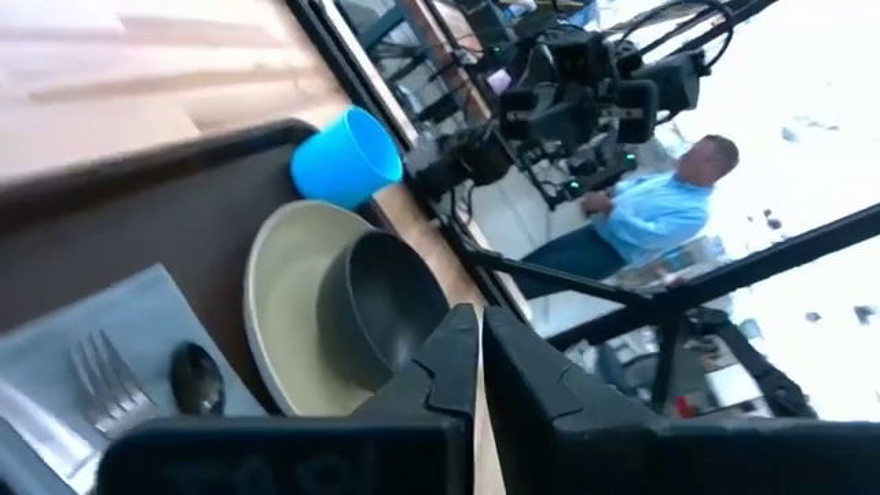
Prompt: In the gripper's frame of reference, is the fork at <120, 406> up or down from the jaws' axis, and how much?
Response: down 110 millimeters

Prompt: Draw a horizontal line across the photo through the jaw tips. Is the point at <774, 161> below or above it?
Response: above

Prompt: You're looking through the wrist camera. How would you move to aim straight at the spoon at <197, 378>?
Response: left 163 millimeters; down 113 millimeters

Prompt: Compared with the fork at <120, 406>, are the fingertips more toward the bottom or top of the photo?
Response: top

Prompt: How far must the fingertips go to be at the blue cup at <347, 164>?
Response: 362 millimeters

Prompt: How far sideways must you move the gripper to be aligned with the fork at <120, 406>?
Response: left 191 millimeters

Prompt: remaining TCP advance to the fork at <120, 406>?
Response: 105 millimeters

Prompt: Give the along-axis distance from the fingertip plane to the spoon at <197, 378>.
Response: 134 millimeters

